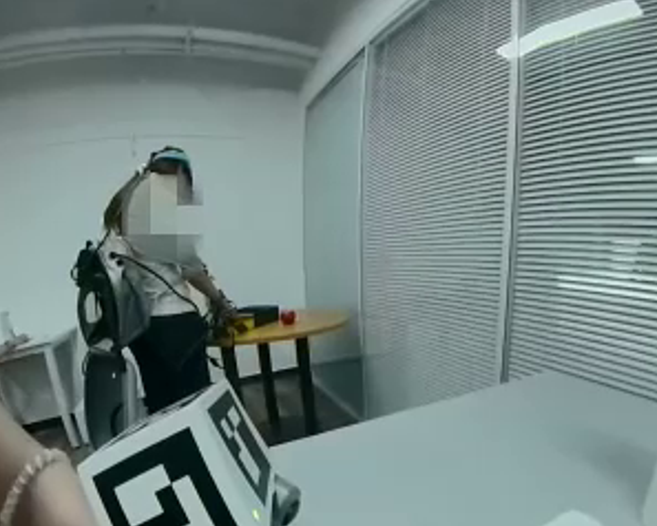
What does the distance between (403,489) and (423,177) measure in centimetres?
136.2

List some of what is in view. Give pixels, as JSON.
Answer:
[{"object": "person", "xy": [147, 317]}]

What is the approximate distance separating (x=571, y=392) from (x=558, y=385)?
0.186 ft

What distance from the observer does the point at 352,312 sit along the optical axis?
2.197 m

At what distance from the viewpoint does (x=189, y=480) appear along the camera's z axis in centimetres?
11.9

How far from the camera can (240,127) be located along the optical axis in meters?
3.106

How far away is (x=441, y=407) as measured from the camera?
0.638m

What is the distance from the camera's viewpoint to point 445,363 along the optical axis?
1.317 meters

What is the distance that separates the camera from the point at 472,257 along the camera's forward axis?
1192mm

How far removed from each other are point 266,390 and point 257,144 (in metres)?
2.038

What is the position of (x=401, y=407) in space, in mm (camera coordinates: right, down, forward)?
(355, 763, 1659)

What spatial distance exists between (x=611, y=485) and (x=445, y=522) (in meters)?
0.264

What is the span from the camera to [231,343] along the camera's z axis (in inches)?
62.90

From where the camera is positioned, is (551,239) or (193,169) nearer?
(551,239)

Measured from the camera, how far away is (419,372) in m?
1.505

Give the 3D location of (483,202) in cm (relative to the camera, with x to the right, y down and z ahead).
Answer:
(53.2, -24.4, 115.5)

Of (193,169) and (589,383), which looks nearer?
(589,383)

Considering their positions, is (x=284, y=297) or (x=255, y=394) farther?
(x=284, y=297)
